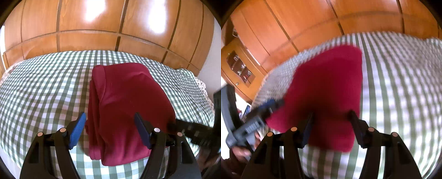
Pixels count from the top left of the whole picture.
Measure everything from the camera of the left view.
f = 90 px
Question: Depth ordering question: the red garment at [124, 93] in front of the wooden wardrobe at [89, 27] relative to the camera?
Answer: yes

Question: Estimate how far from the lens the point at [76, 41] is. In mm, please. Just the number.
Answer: 449

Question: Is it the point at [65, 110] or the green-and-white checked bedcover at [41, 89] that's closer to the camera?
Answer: point at [65, 110]

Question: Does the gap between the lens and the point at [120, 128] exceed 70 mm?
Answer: yes

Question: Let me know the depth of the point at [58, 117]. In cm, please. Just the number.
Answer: 16.8

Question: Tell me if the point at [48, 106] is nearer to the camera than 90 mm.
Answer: no

